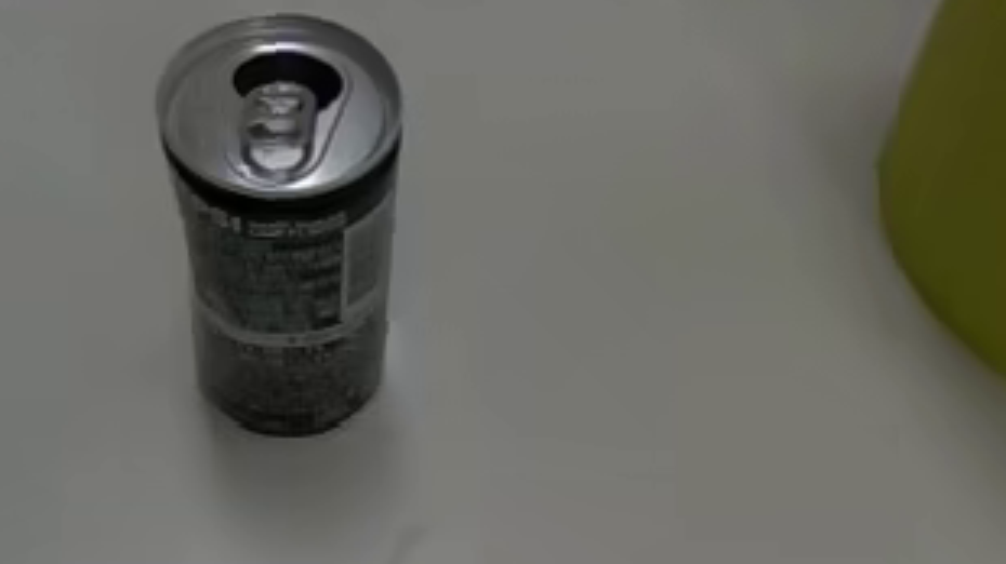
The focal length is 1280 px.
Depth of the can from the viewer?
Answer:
0.265 m
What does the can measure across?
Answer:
0.047 m
